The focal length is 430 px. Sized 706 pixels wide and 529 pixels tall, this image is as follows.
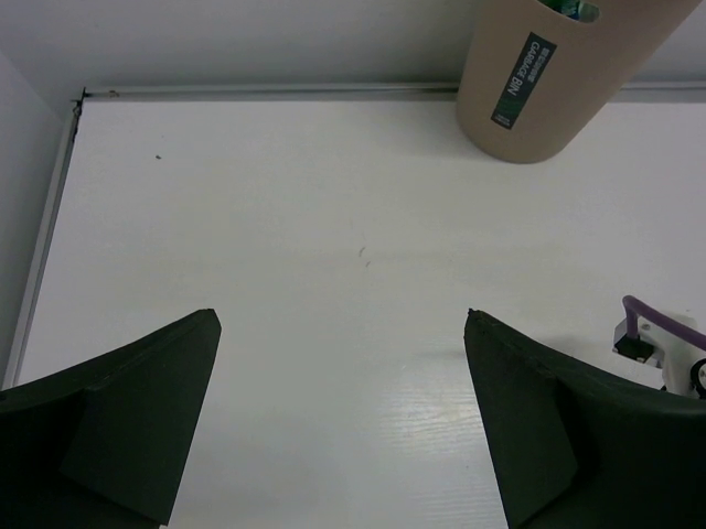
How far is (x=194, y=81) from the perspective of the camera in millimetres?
610

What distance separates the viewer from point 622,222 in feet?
1.715

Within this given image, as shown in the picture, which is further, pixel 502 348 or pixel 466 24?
pixel 466 24

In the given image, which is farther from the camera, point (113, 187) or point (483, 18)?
point (113, 187)

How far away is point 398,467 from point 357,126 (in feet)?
1.331

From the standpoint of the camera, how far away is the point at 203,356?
13.8 centimetres

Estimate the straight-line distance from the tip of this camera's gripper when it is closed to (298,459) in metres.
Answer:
0.314

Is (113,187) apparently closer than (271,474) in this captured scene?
No

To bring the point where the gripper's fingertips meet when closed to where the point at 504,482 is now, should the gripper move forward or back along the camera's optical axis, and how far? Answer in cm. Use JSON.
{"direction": "back", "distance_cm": 3.8}

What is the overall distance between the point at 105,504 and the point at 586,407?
0.301ft

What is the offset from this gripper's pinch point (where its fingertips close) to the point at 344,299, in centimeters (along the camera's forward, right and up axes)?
(32.3, -0.7, -1.8)

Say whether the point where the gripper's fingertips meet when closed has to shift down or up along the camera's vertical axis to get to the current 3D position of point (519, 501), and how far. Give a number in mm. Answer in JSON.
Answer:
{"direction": "down", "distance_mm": 38}

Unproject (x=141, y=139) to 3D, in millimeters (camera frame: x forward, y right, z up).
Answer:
(541, -272, 159)

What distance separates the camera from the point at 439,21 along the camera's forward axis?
0.541m

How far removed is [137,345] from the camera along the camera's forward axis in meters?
0.107

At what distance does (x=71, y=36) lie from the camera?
543 millimetres

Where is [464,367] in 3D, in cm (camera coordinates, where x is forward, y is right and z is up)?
(45.0, 11.2, -10.7)

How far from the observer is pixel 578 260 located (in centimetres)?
50.1

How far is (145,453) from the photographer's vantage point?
9.9cm

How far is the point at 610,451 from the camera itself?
0.065 m

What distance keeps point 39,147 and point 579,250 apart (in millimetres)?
750

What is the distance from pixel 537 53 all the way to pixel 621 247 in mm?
256

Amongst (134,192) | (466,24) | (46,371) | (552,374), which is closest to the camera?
(552,374)

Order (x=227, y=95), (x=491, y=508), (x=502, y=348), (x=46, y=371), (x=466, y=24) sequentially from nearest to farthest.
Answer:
(x=502, y=348) < (x=491, y=508) < (x=46, y=371) < (x=466, y=24) < (x=227, y=95)

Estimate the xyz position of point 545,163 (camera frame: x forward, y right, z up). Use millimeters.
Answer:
(551, 241, 130)

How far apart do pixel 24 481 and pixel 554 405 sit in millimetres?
90

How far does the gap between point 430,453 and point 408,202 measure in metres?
0.279
